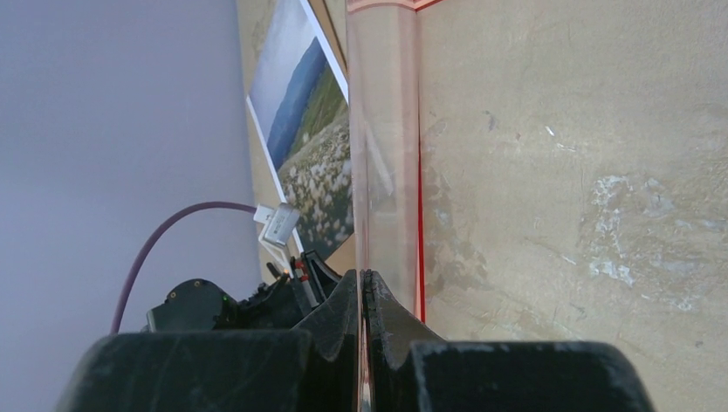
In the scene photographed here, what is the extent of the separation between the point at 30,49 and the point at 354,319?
2.648 feet

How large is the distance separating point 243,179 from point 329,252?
361 millimetres

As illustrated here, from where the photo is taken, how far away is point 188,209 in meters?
0.785

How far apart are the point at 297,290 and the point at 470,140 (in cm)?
22.3

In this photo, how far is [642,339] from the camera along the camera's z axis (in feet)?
0.821

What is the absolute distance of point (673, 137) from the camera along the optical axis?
0.732 feet

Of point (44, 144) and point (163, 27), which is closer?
point (44, 144)

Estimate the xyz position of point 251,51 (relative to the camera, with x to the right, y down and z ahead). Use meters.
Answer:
(-0.220, -0.302, 0.747)

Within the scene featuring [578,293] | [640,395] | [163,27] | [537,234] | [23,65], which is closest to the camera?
[640,395]

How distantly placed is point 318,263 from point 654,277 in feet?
0.935

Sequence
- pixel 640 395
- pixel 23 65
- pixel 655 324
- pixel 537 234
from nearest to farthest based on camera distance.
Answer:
1. pixel 640 395
2. pixel 655 324
3. pixel 537 234
4. pixel 23 65

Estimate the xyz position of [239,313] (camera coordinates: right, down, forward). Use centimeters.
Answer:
(-12.0, 10.4, 36.4)

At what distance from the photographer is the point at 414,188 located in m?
0.430

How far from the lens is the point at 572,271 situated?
0.284m

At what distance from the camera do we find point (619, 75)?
9.54 inches

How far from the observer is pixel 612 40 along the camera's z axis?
24.3 cm

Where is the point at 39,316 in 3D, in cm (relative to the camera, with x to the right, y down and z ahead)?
(-57.3, 19.5, 66.6)

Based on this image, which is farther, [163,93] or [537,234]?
[163,93]

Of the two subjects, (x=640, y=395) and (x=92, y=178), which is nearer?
(x=640, y=395)

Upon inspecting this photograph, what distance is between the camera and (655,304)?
0.794 feet

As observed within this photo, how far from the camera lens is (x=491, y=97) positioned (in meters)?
0.323

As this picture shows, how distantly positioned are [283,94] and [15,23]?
0.430m

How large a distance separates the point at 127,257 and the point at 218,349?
2.748 ft
